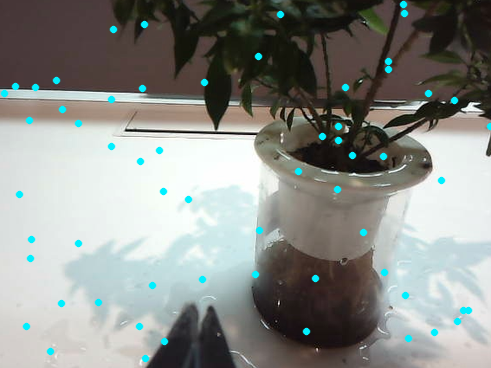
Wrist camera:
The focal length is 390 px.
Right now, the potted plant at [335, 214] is 155 millimeters from the gripper tips.
